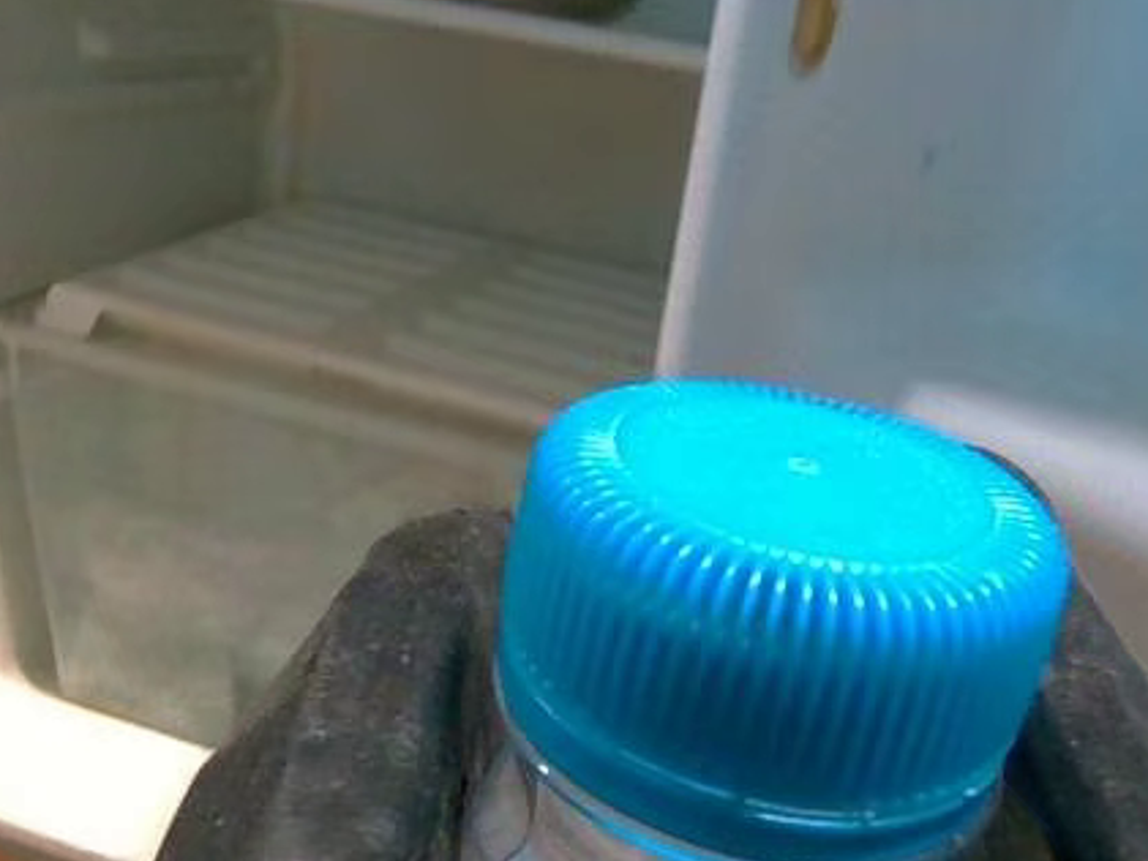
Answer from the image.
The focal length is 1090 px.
**From this photo, how wide is the blue cap, in centimeters?**
about 3.2 centimetres

